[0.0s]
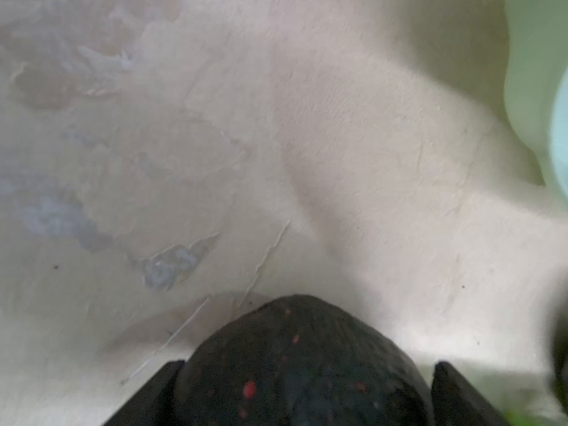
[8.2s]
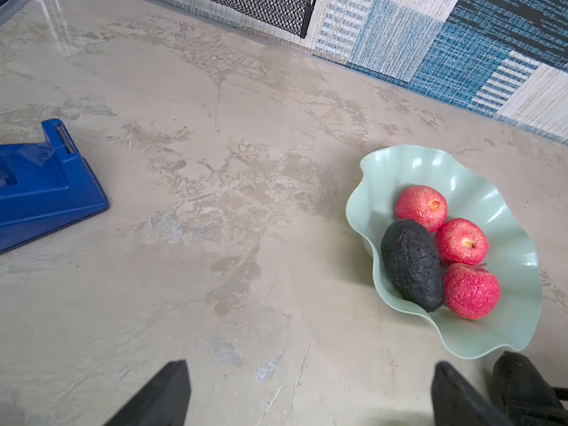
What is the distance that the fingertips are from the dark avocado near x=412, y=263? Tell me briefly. roughly 23.2 cm
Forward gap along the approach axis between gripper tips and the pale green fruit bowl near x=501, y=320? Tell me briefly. 16.4 cm ahead.
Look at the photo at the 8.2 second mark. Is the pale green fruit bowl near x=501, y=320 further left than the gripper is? Nope
